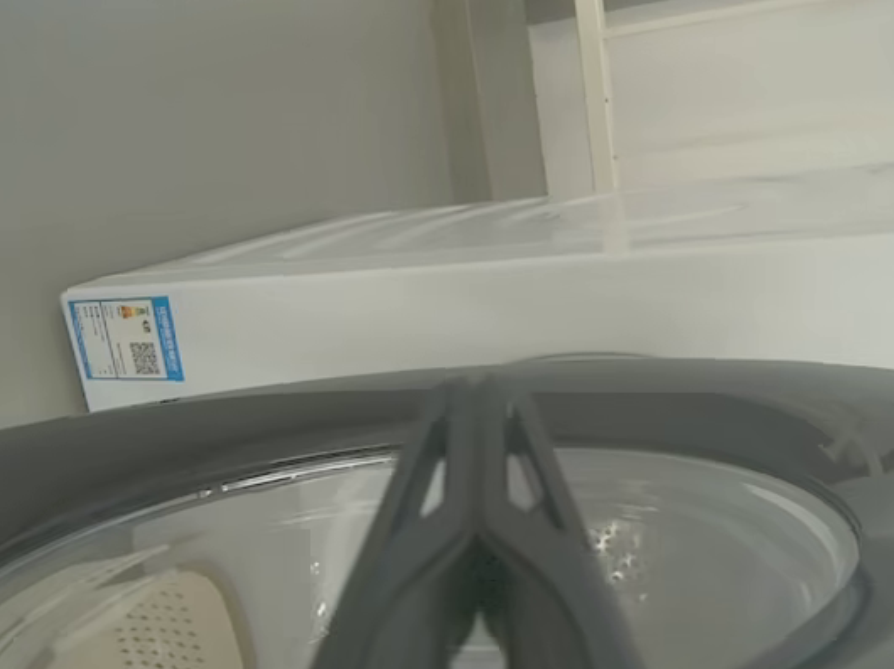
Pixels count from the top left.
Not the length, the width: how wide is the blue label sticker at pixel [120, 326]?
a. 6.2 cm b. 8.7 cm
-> a
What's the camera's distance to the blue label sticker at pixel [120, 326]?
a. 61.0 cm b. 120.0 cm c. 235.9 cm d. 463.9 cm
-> a
